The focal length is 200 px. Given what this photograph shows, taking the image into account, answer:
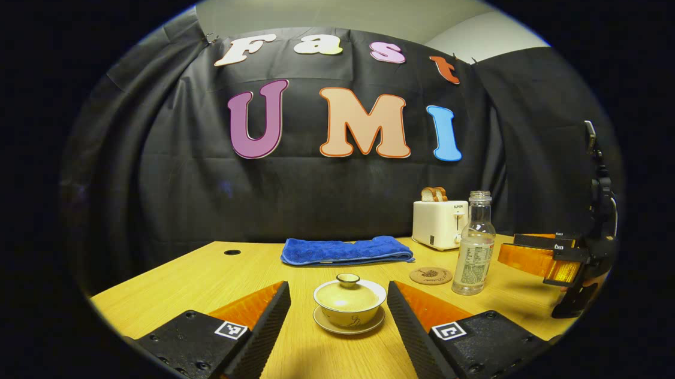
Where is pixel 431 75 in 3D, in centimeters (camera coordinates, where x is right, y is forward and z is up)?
(48.5, 75.0, 69.5)

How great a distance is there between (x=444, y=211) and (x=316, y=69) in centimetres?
80.8

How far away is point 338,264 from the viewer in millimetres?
443

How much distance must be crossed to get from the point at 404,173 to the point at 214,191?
0.739 metres

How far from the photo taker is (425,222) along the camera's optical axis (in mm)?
593

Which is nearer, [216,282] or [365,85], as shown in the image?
[216,282]

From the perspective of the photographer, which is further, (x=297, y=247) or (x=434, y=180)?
(x=434, y=180)

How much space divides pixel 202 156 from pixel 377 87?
30.79 inches

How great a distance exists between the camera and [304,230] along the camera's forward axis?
68.6 centimetres

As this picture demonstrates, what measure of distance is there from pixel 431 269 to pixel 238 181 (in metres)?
0.704

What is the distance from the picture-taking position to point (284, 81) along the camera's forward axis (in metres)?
0.551

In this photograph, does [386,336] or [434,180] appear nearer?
[386,336]

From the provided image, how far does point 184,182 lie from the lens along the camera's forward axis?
21.92 inches

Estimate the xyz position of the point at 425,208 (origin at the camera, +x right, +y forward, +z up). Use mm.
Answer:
(300, 599, -70)

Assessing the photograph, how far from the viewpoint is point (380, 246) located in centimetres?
49.5

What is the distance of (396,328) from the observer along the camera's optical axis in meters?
0.175

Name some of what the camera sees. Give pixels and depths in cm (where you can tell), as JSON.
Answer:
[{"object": "clear uncapped water bottle", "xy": [473, 246]}, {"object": "round coaster", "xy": [430, 275], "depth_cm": 33.3}, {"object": "cream teacup", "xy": [349, 302], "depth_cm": 17.3}, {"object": "folded blue towel", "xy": [345, 249], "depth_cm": 47.9}, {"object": "wooden table", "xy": [196, 276], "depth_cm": 29.5}, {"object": "white toaster", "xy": [439, 221], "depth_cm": 50.8}]

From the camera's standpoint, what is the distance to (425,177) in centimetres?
72.0
